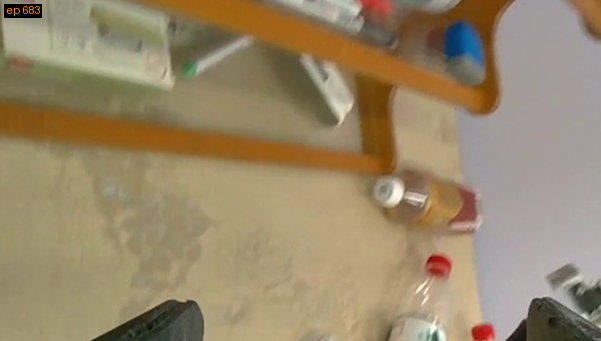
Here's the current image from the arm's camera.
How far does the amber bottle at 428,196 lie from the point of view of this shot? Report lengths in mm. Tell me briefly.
Around 678 mm.

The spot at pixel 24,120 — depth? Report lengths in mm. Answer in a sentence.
I'd estimate 403 mm.

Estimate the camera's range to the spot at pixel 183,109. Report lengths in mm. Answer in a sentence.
The spot at pixel 183,109 sits about 511 mm away.

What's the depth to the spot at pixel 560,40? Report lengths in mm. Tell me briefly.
Close to 817 mm.

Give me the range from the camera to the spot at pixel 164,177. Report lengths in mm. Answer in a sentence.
It's roughly 492 mm from the lens.

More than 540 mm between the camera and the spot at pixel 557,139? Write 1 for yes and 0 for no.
1

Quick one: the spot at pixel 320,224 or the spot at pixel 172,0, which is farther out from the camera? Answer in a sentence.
It would be the spot at pixel 320,224.

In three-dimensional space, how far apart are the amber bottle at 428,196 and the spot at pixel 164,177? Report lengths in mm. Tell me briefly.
Roughly 316 mm.

